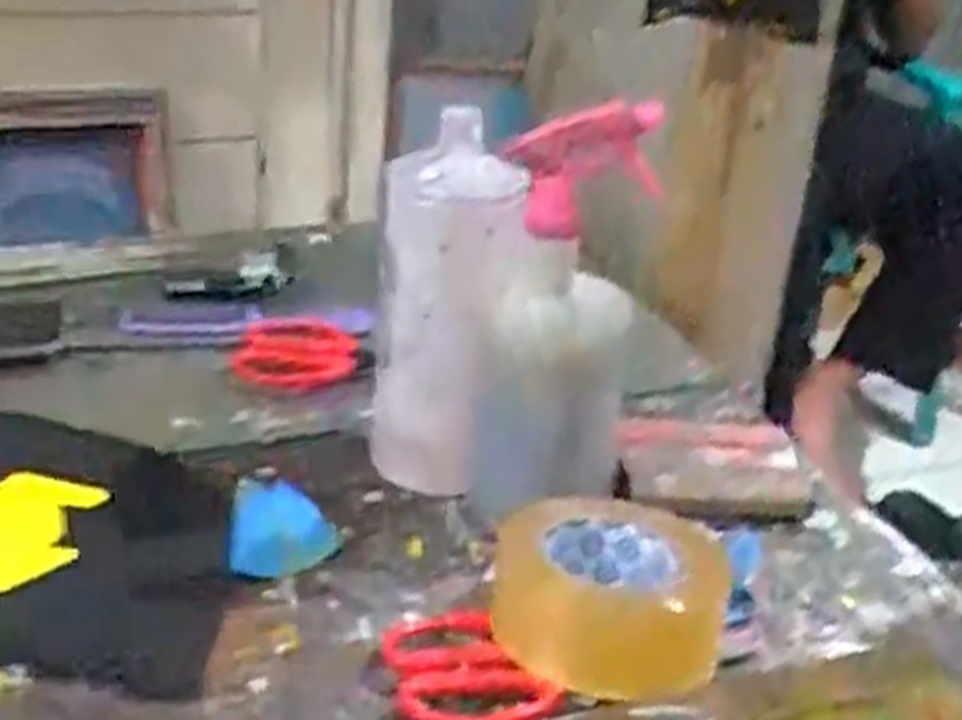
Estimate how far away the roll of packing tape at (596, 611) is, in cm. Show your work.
Edges: (492, 597), (729, 597)
Actual size: about 12.3 cm
Size in the image = 729 - 492 = 237 px
Focal length: about 1190 px
Distance = focal length * actual size / size in the image = 1190 * 12.3 / 237 = 61.8 cm
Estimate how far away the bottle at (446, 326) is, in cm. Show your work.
Edges: (461, 106), (433, 496)
Actual size: about 23.7 cm
Size in the image = sqrt((461 - 433)^2 + (496 - 106)^2) = 391 px
Distance = focal length * actual size / size in the image = 1190 * 23.7 / 391 = 72.1 cm
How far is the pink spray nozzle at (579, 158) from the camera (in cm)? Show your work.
Edges: (504, 156), (663, 105)
Actual size: about 8.8 cm
Size in the image = sqrt((663 - 504)^2 + (156 - 105)^2) = 167 px
Distance = focal length * actual size / size in the image = 1190 * 8.8 / 167 = 62.7 cm
